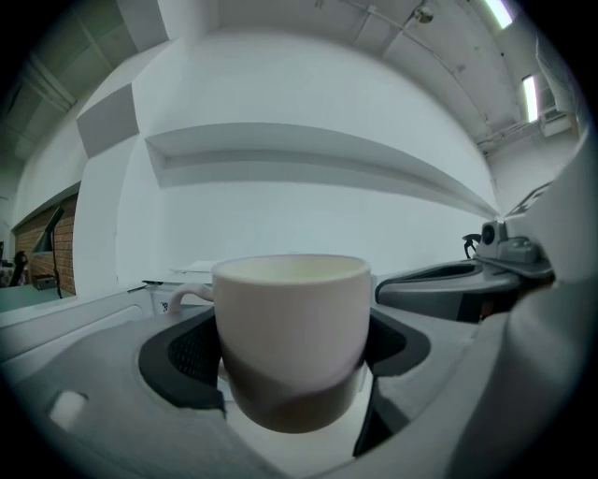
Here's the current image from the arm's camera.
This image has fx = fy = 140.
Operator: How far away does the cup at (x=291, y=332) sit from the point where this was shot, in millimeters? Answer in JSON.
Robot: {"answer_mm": 43}
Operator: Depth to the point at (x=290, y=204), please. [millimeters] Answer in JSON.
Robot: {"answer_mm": 564}
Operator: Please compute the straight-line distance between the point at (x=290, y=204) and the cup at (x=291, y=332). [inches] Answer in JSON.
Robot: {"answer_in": 22}
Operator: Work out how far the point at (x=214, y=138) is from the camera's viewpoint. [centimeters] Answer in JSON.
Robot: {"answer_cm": 44}
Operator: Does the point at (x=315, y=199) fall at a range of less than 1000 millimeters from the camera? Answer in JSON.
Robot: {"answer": true}
